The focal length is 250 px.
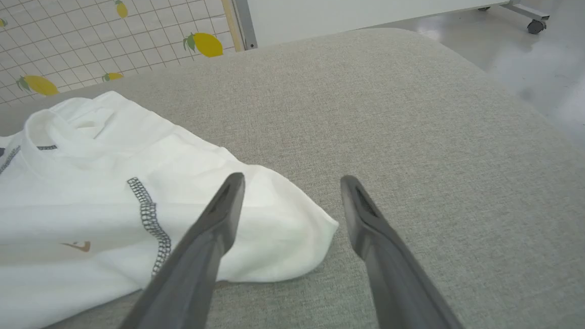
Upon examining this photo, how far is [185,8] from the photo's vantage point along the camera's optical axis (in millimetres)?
719

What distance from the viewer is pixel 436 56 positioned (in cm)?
29.9

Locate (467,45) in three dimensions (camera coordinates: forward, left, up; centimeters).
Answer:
(102.6, -72.7, 49.1)

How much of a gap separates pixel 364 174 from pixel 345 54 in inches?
7.73

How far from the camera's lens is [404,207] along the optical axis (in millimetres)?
173

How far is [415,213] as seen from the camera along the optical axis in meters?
0.170

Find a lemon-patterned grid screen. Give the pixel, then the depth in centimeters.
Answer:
(60, 27), 68.5 centimeters

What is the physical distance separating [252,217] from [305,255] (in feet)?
0.125

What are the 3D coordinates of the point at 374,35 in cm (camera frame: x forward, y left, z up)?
(35.8, -11.8, 18.6)

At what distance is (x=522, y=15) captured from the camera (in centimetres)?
113.6

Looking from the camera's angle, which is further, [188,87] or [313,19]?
[313,19]

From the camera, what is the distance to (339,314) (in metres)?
0.136

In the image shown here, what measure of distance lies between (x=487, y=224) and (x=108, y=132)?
30.6 cm

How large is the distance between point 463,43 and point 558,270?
1.211 meters

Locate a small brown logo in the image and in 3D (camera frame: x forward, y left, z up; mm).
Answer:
(78, 247), at (148, 134, -52)

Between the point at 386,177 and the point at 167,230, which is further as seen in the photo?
the point at 386,177

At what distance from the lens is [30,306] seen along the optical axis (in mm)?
136

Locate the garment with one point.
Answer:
(86, 195)

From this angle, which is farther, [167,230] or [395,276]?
[167,230]

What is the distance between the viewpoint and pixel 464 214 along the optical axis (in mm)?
167
